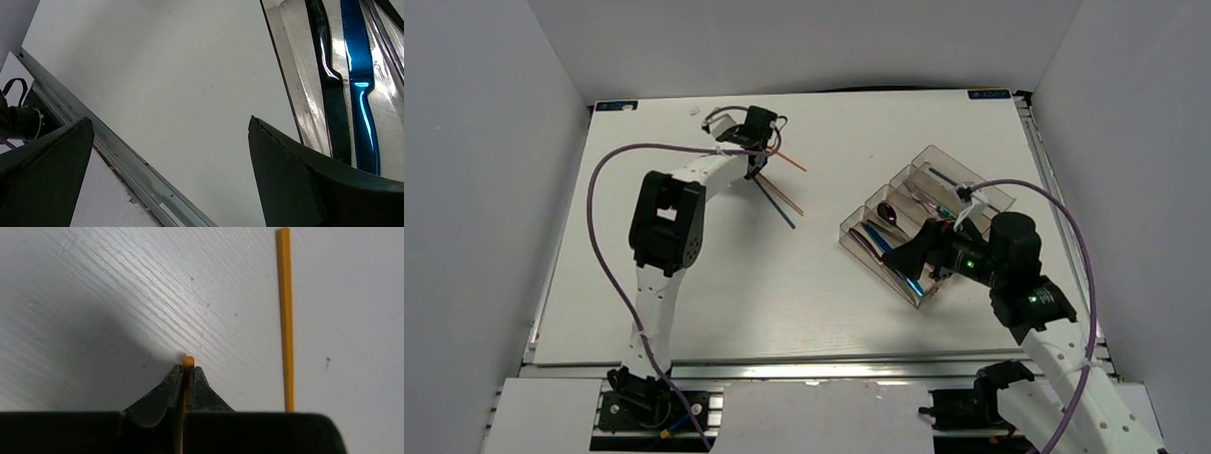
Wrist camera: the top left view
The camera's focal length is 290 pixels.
how far forward must the claw go to be level with the blue knife at (x=360, y=72)
Give it in cm. No need to be exact.
Answer:
~10 cm
how much left or right till im lined up with the blue knife at (x=360, y=72)
Give it in cm. No need to be exact.
Answer:
right: 17 cm
How far to go forward till I'm level with the black knife at (x=327, y=79)? Give it in cm. No need to be exact.
Answer:
~10 cm
need to line the fingers up with the black knife at (x=327, y=79), which way, left or right?
Answer:
right
